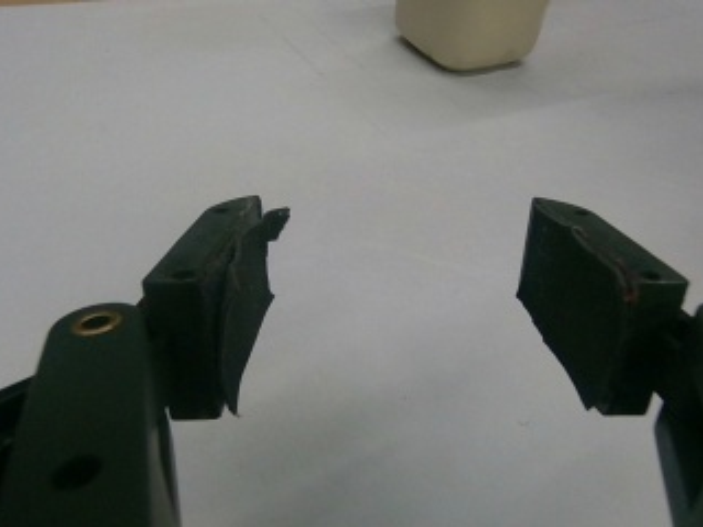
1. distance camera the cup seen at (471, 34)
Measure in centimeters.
28.7 cm
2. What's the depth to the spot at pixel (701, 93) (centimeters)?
32.5 cm
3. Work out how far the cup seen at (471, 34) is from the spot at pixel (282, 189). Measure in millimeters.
165 mm
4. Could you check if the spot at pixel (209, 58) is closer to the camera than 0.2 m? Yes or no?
no
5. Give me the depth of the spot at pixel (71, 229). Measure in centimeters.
19.2 cm
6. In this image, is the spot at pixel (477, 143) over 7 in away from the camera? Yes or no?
yes
